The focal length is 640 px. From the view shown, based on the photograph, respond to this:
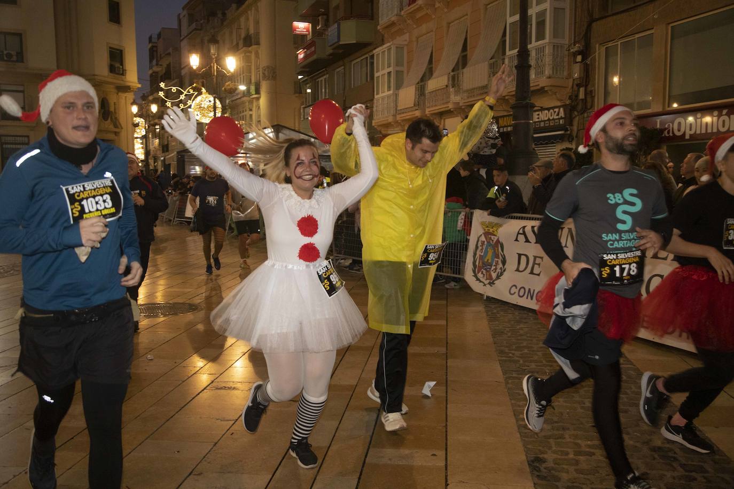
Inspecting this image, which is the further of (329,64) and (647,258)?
(329,64)

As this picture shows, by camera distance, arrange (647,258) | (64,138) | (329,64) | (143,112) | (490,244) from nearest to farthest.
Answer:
(64,138) < (647,258) < (490,244) < (329,64) < (143,112)

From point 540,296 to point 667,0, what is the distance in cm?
1457

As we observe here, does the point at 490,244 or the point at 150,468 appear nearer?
the point at 150,468

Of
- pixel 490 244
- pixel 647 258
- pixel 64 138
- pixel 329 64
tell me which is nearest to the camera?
pixel 64 138

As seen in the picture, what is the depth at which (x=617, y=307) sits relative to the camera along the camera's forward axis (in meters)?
3.55

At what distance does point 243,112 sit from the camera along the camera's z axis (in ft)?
187

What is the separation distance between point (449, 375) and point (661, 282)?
211cm

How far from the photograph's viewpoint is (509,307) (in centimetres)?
870

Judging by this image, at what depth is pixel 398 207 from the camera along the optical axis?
14.7ft

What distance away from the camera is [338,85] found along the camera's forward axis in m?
37.1

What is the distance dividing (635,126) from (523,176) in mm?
7189

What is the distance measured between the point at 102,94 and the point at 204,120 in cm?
3156

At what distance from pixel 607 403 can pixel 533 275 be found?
492 centimetres

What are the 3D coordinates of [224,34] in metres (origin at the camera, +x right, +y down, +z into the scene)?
(-13.48, -19.90, 60.50)

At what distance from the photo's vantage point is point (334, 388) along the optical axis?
534 cm

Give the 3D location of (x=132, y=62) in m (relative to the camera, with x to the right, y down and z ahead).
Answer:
(-18.03, -14.01, 49.06)

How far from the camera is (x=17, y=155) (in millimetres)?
2961

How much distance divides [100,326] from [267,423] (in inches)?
73.4

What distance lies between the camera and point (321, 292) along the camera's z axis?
12.6 ft

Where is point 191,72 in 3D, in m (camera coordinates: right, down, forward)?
(-19.38, -18.97, 70.56)

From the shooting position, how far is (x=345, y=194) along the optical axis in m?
4.05

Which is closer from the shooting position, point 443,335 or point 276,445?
point 276,445
